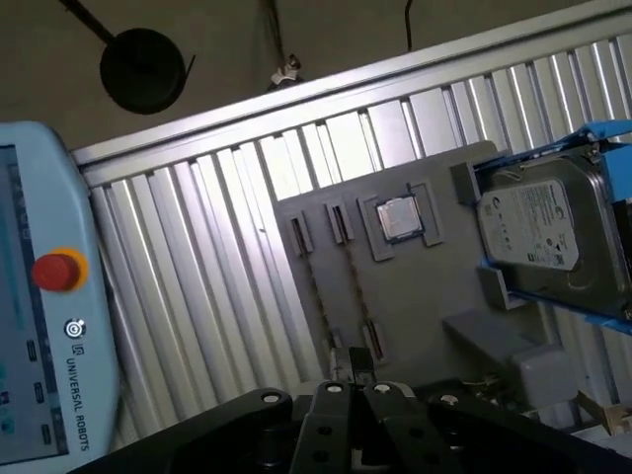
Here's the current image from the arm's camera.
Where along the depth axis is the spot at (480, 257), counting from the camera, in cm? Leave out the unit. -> 35.1
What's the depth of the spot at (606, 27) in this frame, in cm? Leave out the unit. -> 35.2
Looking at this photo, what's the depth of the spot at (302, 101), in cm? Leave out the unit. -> 34.9
